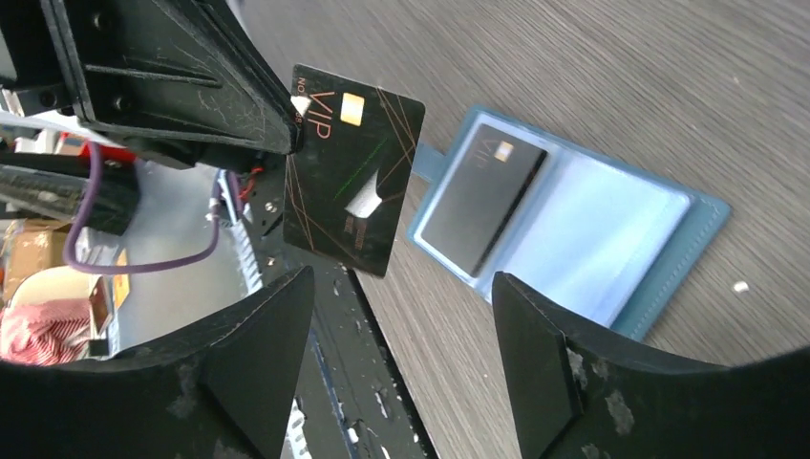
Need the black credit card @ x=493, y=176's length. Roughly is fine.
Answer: 8 centimetres
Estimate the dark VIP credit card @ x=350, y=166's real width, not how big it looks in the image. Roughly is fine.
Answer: 5 centimetres
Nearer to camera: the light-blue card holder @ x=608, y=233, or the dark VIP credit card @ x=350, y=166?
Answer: the dark VIP credit card
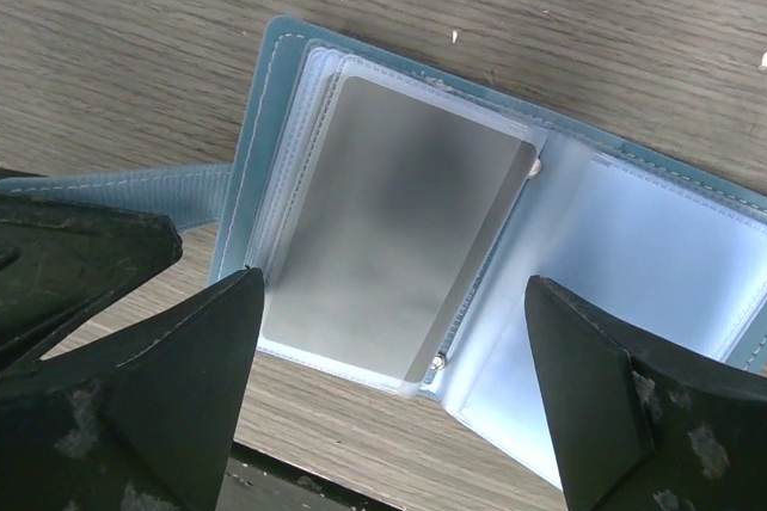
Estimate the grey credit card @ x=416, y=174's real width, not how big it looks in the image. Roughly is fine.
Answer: 5 centimetres
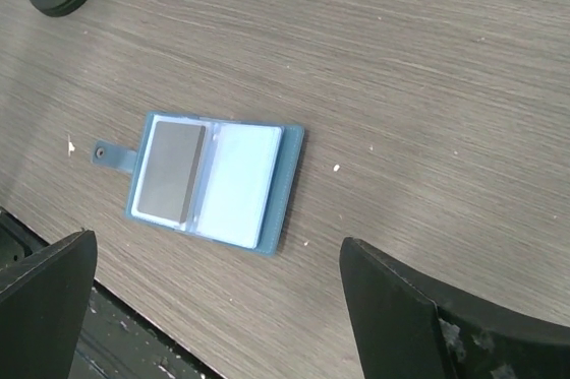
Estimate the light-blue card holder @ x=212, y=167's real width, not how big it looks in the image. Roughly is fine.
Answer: 10 centimetres
